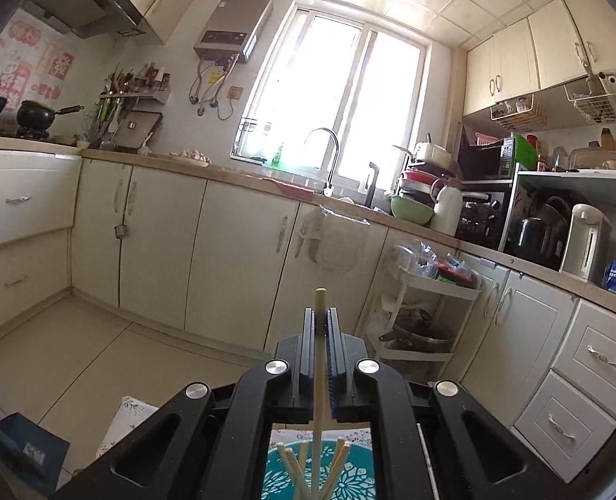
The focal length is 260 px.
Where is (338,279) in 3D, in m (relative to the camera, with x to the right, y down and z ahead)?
(0.121, 0.117, 1.016)

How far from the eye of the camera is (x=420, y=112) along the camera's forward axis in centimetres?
146.4

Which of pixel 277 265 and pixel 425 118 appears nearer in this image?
pixel 277 265

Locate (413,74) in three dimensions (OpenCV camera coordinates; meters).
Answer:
(0.773, -1.317, 1.473)

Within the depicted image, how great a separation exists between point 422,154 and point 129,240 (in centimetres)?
154.3

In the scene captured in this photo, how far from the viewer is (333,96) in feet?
4.758

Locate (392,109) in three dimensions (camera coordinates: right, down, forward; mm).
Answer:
(573, -965, 1505)

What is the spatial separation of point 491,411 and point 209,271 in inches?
46.86

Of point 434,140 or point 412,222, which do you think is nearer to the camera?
point 412,222

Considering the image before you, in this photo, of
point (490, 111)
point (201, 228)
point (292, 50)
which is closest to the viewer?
point (201, 228)

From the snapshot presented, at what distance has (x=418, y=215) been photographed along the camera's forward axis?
1079mm

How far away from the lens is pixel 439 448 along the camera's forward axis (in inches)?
1.96

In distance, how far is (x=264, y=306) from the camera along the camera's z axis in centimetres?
102.1

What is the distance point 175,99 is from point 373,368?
1757 millimetres

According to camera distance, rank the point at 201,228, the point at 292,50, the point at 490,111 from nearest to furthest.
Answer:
the point at 201,228 < the point at 490,111 < the point at 292,50

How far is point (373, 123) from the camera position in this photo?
150.9cm

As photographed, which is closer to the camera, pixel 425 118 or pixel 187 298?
pixel 187 298

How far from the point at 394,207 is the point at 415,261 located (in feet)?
1.357

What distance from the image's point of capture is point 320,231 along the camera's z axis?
2.852 ft

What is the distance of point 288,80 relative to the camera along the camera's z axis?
1.388 m

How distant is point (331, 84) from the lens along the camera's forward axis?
4.702ft

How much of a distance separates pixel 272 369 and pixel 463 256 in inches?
45.16

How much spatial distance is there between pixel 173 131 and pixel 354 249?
1.293 m
